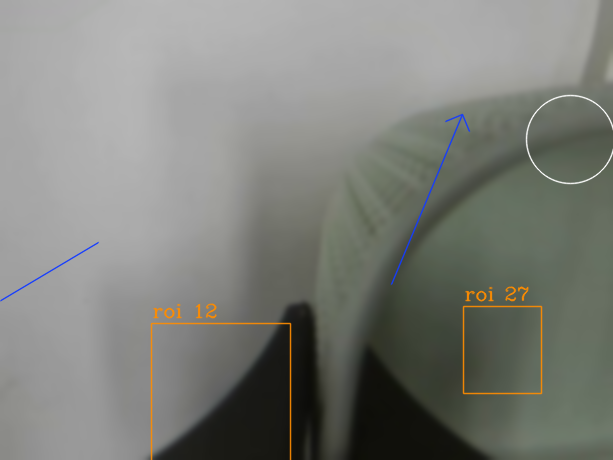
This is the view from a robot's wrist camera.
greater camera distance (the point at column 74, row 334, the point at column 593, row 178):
the point at column 74, row 334
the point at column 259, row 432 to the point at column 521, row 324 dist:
4 inches
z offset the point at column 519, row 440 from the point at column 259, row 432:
4 inches
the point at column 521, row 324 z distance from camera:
6 inches
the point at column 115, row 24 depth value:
6 inches
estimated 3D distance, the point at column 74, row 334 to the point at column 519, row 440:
6 inches
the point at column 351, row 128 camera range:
6 inches
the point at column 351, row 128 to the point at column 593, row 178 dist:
3 inches
